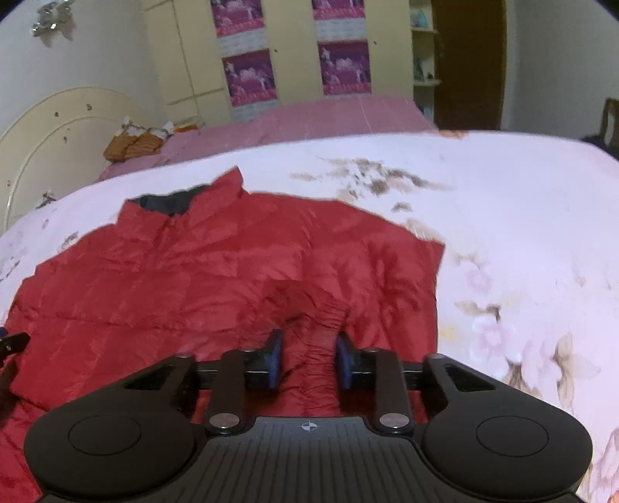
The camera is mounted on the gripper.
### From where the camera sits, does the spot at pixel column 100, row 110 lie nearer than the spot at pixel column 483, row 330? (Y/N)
N

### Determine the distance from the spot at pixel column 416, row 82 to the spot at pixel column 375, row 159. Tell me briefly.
It comes to 224.3cm.

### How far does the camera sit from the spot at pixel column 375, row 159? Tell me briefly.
Roughly 40.3cm.

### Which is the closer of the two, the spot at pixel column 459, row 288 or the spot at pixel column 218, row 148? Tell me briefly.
The spot at pixel column 459, row 288 is the nearer one.

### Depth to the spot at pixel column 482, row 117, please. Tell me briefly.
230.5cm, roughly.

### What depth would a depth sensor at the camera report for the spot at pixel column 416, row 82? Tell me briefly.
About 195.0cm from the camera.

